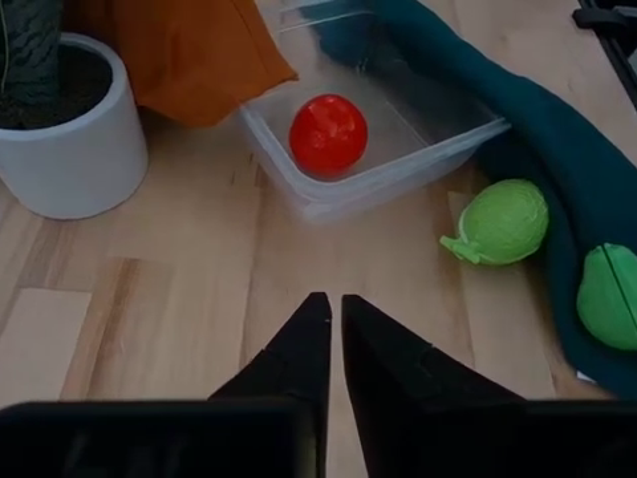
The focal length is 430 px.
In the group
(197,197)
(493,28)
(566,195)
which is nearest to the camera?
(566,195)

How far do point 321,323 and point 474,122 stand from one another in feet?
0.822

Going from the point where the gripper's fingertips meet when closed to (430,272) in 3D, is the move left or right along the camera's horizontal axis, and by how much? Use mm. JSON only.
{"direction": "right", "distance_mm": 70}

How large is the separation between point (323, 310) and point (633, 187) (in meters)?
0.317

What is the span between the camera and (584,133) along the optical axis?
320mm

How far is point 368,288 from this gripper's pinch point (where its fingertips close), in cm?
17.0

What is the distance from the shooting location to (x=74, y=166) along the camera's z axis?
0.793ft

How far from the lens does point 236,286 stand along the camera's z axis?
26.7cm

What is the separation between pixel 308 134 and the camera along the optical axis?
288 millimetres

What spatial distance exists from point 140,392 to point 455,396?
21.2cm

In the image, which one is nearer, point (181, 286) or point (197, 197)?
point (181, 286)

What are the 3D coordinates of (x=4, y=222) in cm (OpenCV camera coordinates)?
(-20.5, -1.1, 26.9)

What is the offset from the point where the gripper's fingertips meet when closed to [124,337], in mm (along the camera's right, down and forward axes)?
(-117, 37, 131)

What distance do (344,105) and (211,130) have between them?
0.107 meters

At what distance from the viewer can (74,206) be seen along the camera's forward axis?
26.7cm

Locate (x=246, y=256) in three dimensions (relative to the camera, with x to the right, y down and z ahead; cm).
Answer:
(-4.7, 1.2, 27.8)

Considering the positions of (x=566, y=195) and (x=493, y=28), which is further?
(x=493, y=28)

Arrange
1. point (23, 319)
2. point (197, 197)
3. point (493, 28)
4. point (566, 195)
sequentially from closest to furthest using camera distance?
point (23, 319), point (566, 195), point (197, 197), point (493, 28)

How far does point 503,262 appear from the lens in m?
0.272

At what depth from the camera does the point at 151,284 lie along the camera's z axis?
0.259 metres

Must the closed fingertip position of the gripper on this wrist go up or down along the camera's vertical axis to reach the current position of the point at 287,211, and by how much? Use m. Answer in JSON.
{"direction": "up", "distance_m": 0.039}

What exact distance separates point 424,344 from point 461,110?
26.2cm

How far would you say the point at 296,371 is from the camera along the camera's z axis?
0.216 feet

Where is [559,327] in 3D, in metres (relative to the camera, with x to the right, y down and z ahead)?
(0.146, 0.054, 0.266)

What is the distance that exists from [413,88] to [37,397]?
0.331 metres

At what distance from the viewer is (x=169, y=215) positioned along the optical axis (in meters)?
0.287
